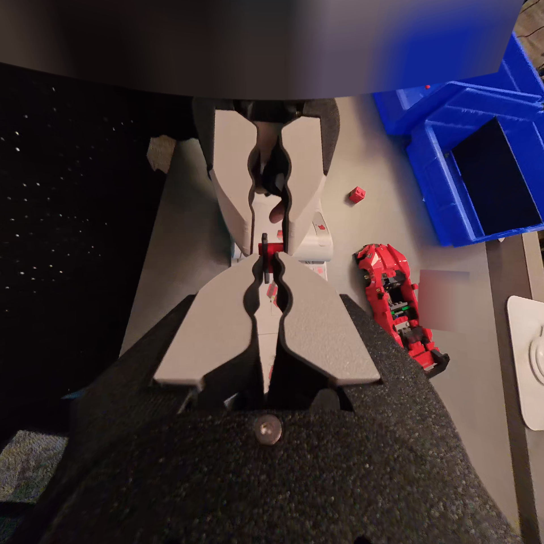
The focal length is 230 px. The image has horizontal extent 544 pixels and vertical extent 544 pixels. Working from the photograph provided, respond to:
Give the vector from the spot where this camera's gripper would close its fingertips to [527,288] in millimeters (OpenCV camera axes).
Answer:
(513, 41, 312)

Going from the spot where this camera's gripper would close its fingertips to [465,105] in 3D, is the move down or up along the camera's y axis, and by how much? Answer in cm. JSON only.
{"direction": "up", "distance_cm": 23.9}

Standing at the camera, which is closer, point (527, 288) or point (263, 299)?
point (263, 299)

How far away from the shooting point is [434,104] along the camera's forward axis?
0.33m

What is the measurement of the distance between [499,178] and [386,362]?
20.25 inches

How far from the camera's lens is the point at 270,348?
25.5 cm

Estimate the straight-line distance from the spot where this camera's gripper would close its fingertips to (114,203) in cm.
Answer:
15.2

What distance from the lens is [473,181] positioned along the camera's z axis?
426mm

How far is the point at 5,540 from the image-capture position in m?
0.18

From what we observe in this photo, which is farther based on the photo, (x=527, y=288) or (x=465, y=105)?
(x=527, y=288)

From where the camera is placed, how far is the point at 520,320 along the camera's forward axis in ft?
1.38

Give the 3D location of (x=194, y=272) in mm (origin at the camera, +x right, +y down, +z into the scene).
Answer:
(-82, 1, 243)

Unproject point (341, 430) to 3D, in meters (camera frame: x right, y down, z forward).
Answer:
(0.015, 0.035, 0.050)

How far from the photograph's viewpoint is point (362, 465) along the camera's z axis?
45 mm

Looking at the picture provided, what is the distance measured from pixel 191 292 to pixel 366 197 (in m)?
0.29

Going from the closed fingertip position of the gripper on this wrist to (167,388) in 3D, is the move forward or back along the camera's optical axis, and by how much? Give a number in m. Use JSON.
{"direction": "back", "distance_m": 0.083}

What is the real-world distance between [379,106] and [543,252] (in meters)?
1.91

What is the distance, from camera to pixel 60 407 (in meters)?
0.30

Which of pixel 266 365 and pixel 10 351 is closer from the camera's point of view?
pixel 10 351

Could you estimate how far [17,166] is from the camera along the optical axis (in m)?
0.13

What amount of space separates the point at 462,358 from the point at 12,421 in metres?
0.56

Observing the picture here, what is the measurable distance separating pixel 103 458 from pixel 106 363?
217mm

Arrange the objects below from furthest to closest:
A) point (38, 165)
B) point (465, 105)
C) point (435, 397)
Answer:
point (465, 105) > point (38, 165) > point (435, 397)

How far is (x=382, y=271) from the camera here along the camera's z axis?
0.993 ft

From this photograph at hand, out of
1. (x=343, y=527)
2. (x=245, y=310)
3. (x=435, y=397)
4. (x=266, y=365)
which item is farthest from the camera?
(x=266, y=365)

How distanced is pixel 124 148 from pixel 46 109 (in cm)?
6.4

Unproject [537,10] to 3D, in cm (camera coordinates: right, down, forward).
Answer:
(343.7, -338.2, 295.0)
